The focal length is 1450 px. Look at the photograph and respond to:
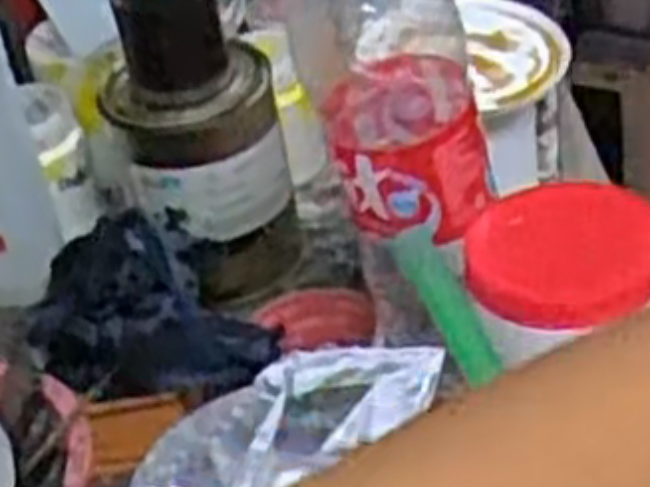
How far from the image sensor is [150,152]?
87.8 cm

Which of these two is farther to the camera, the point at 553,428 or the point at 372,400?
the point at 372,400

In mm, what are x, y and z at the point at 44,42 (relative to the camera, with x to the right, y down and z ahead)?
(-198, -142, 1032)

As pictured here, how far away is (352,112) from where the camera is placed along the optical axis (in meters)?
0.80

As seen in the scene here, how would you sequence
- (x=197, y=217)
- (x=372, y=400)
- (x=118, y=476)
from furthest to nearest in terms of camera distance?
(x=197, y=217) → (x=118, y=476) → (x=372, y=400)

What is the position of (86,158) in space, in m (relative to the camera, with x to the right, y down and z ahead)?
(-0.166, -0.060, 1.023)

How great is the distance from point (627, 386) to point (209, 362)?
49.3 centimetres

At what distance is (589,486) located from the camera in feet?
1.09

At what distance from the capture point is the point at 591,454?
33.1cm

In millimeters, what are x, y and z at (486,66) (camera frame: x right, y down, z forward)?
(96, -106, 861)

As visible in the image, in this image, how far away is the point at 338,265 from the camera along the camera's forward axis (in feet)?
3.28

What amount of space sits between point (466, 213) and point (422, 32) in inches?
5.32

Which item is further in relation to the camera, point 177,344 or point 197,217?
point 197,217

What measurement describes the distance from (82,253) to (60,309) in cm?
3.3

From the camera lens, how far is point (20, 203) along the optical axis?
3.121ft

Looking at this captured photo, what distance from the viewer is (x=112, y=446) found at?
2.708 ft

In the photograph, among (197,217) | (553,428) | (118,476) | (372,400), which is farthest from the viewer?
(197,217)

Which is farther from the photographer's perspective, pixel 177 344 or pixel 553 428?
pixel 177 344

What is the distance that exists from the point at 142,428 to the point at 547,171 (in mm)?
390

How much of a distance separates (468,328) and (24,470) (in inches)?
8.52

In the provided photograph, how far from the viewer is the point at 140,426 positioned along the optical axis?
818 mm

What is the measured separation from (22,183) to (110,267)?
0.17m

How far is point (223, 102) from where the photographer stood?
893mm
